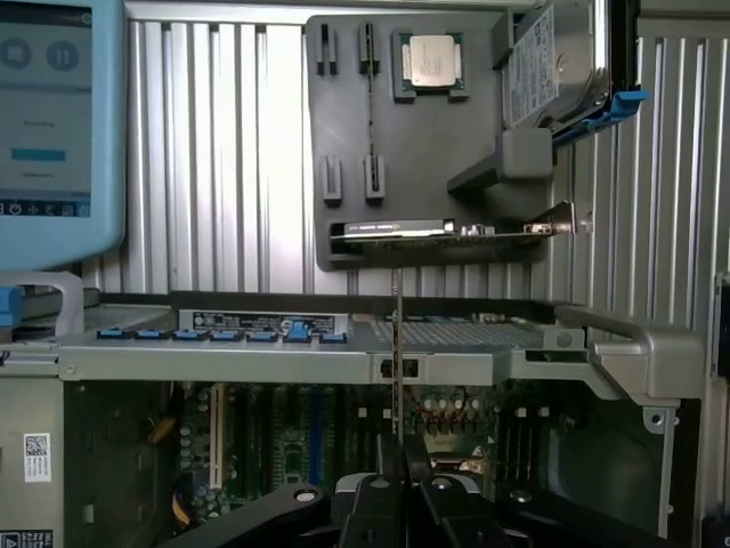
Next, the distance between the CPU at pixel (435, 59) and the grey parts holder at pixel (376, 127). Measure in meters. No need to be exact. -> 0.07 m.
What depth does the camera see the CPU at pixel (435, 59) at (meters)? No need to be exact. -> 0.38 m.
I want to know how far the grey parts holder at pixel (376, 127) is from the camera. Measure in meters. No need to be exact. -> 0.39 m.
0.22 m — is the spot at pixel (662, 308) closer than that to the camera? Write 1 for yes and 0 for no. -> 0
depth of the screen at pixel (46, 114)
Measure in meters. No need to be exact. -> 0.35 m.
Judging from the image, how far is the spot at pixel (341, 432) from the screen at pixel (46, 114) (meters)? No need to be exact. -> 0.35 m.
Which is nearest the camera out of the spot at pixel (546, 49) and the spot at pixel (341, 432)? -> The spot at pixel (546, 49).
